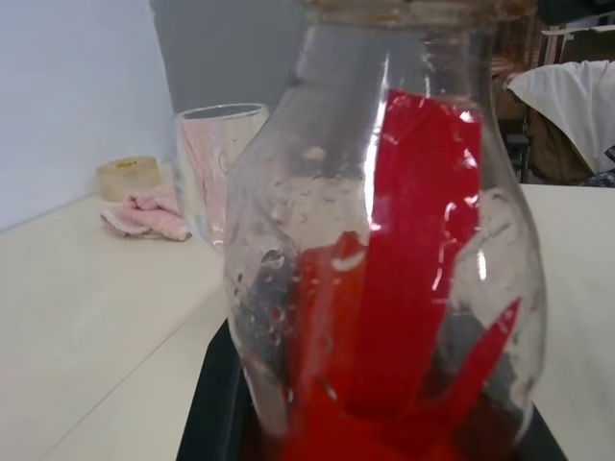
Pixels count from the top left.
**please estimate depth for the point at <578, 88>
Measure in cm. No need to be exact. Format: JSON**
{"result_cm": 112}

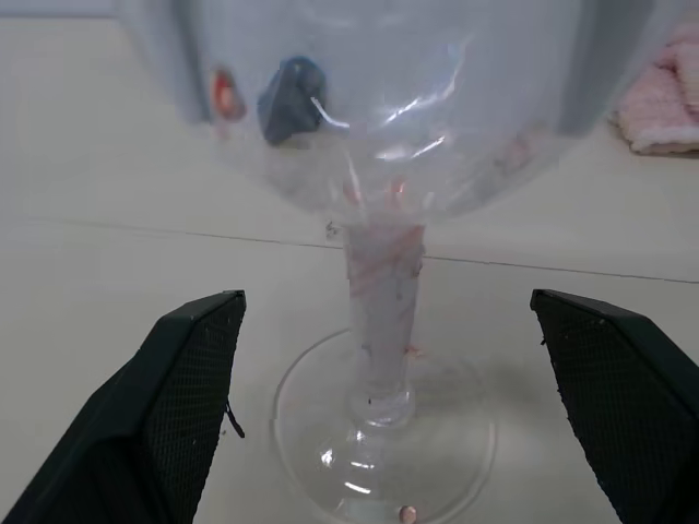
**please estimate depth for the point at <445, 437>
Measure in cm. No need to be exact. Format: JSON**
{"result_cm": 13}

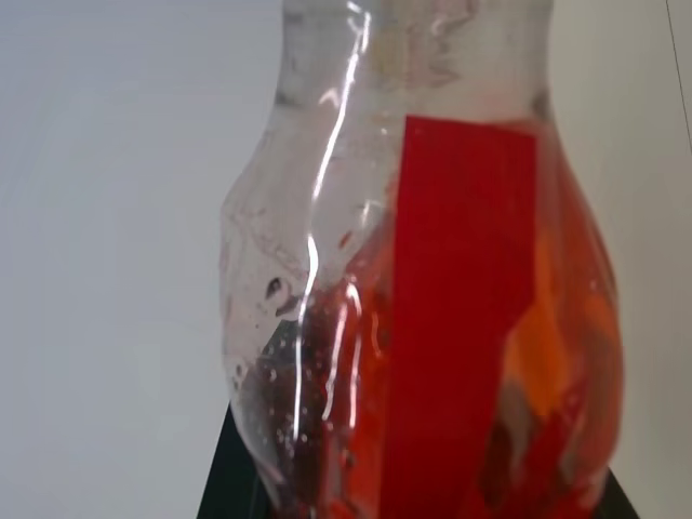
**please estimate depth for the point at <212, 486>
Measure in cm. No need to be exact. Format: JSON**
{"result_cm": 6}

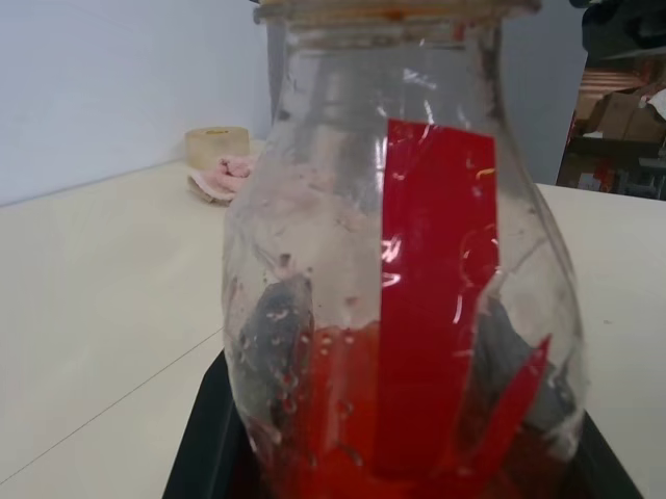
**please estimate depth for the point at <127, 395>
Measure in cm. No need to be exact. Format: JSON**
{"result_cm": 22}

